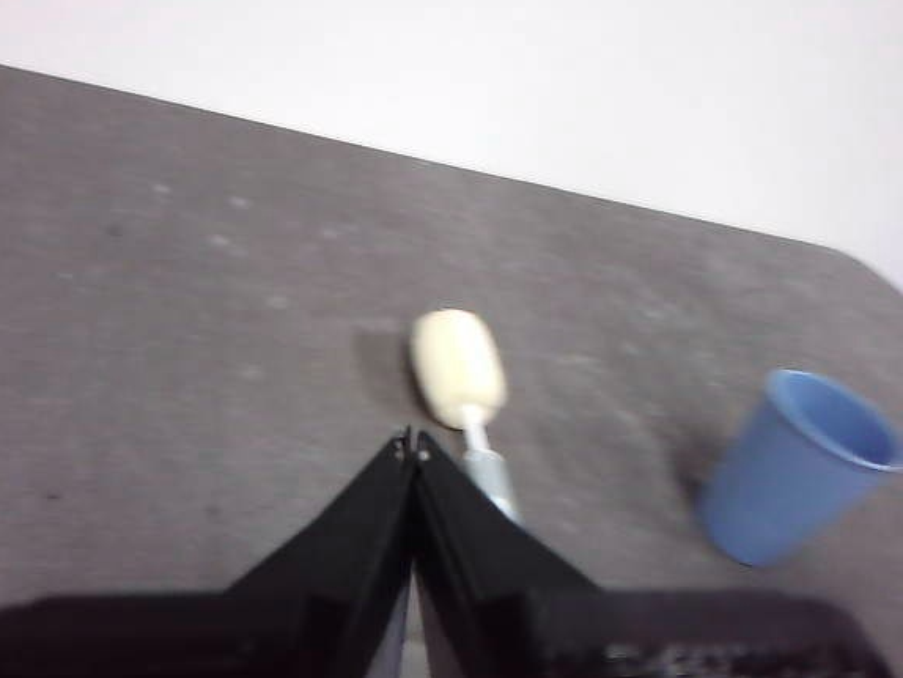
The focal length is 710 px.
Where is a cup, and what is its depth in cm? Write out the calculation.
Pixel: (796, 466)
Opposite edges: (701, 522), (864, 400)
Apparent size = sqrt((864 - 701)^2 + (522 - 400)^2) = 204 px
Real size: about 12.3 cm
Depth = focal length * real size / apparent size = 710 * 12.3 / 204 = 42.8 cm
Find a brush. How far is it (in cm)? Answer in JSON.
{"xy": [461, 375], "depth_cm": 44.6}
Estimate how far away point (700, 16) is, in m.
0.78
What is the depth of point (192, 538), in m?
0.33
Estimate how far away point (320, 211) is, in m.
0.65
